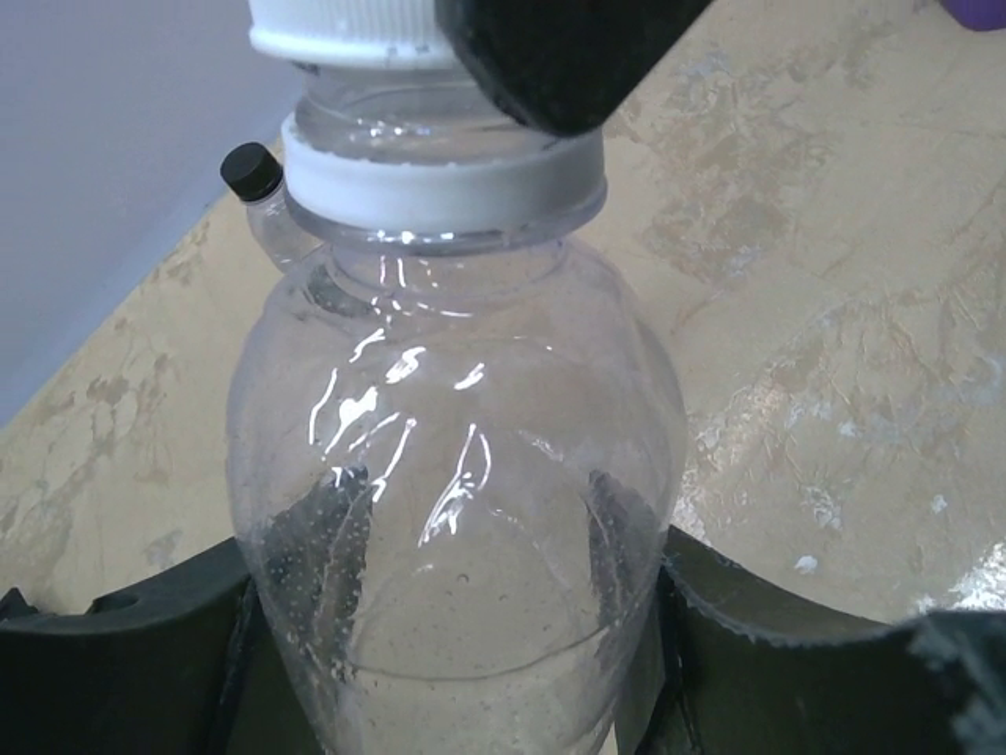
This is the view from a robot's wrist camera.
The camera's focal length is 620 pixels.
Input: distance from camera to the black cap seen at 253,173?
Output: Somewhere near 0.332 metres.
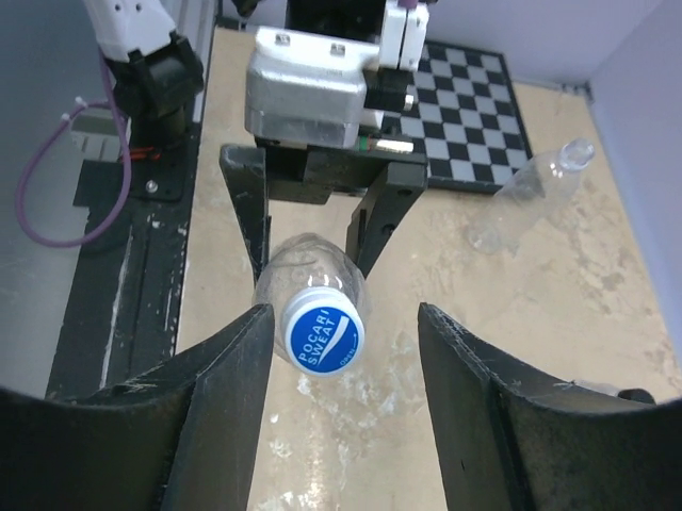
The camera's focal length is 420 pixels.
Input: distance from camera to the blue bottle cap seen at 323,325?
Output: Somewhere near 0.150 metres.
